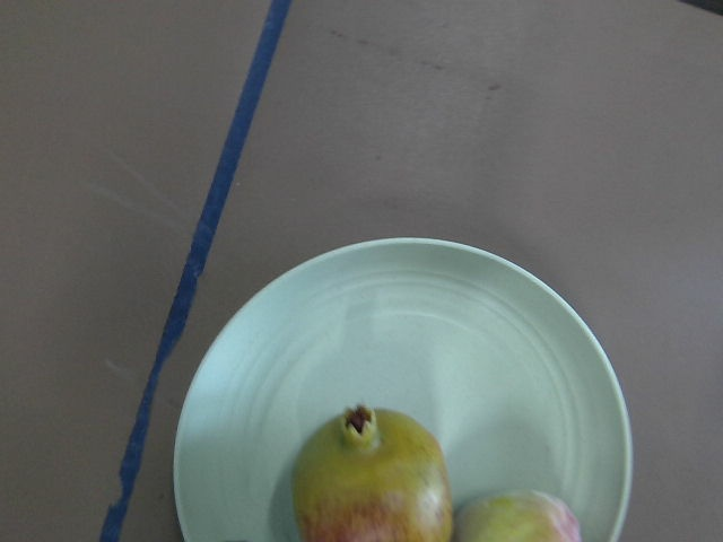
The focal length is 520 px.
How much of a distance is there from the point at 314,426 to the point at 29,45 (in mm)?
278

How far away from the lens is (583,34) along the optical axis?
316mm

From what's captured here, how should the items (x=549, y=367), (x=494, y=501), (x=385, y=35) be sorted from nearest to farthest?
(x=494, y=501)
(x=549, y=367)
(x=385, y=35)

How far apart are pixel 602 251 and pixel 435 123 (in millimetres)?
126

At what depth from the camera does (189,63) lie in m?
0.31

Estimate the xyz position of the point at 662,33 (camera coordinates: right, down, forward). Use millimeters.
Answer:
(183, -144, 317)

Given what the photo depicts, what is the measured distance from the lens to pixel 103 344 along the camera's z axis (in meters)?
0.30

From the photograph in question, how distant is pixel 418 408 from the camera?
0.987 ft

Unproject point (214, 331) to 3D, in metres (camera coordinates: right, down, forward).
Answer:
(-0.087, 0.036, 0.304)

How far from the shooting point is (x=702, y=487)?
0.32 meters

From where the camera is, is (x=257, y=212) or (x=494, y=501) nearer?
(x=494, y=501)

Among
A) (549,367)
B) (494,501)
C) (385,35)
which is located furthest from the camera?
(385,35)

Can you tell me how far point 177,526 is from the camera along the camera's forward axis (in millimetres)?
301

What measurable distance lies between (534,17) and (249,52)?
0.568ft

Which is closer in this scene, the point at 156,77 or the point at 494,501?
the point at 494,501

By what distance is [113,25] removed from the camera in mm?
307

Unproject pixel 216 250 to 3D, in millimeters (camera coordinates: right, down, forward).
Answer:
(-86, -11, 306)

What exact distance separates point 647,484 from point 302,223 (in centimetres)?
26.0

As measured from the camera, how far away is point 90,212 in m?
0.30

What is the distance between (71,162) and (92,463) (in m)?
0.18

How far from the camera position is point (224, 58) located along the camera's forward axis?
309 mm

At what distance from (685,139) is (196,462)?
13.38 inches

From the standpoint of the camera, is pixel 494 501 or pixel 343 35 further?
pixel 343 35
